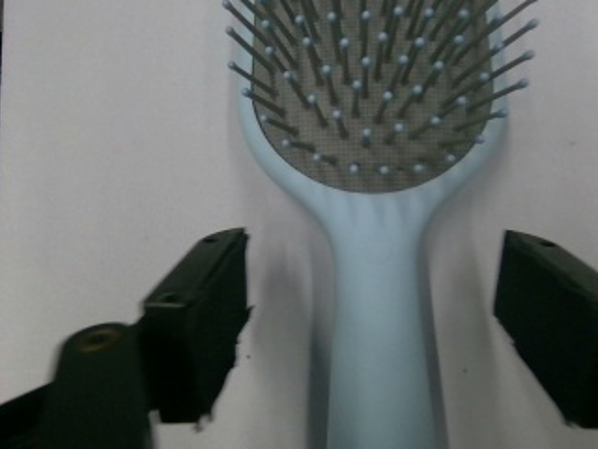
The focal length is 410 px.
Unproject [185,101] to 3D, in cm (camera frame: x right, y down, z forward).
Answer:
(-3.4, -3.7, 12.4)

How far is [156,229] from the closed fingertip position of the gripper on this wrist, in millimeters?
60

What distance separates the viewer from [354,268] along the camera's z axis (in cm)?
8.1

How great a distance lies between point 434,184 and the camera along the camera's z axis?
9.1 cm

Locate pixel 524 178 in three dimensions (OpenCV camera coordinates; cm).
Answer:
(6.4, -1.3, 11.0)

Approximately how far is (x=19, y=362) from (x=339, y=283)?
0.098 m

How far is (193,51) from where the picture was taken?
12.6 cm

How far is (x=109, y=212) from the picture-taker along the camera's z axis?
4.82 inches

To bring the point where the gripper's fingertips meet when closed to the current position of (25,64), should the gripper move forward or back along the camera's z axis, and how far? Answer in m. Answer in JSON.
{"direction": "forward", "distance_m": 0.021}

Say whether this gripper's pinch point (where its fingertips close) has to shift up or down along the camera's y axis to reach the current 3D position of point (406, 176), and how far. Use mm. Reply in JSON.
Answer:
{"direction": "up", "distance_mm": 19}

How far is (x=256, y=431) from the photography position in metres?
0.108

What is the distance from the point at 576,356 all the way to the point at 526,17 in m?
0.104

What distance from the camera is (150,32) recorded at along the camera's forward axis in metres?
0.129

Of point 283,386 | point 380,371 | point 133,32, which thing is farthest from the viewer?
point 133,32

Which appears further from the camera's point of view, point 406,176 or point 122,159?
point 122,159

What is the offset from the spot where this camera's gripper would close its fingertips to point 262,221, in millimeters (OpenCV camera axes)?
(-28, -9, 5)

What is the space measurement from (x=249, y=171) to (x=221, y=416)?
0.068 meters

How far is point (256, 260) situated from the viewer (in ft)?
0.377

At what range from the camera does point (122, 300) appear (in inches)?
4.65

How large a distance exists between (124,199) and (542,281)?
0.110 meters

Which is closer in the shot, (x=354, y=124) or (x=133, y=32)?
(x=354, y=124)

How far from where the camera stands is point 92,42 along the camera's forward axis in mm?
131

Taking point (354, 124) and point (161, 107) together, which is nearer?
point (354, 124)

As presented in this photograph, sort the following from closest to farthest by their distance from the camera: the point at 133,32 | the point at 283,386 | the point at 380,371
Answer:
the point at 380,371 → the point at 283,386 → the point at 133,32

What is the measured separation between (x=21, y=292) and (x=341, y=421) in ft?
0.328

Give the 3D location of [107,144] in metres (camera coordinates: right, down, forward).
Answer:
(-0.057, -0.024, 0.125)

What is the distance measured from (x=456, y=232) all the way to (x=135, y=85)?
0.105 metres
